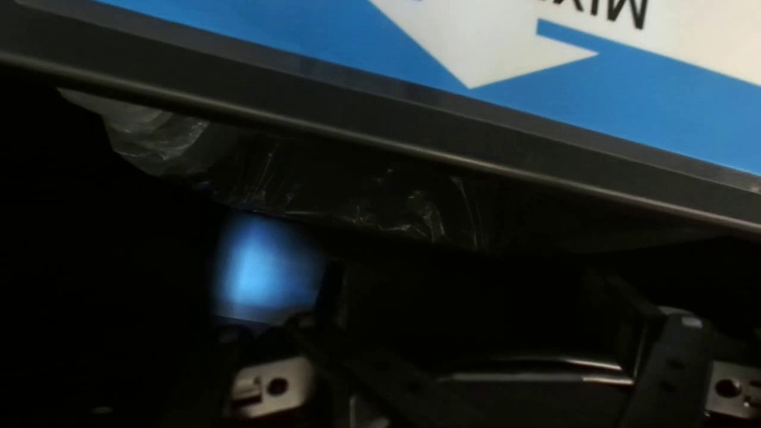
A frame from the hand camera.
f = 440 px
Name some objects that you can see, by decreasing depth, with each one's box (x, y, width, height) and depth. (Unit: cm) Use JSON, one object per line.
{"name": "clear plastic bag", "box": [60, 90, 431, 161], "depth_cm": 52.7}
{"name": "blue and white sign", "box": [98, 0, 663, 175], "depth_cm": 18.2}

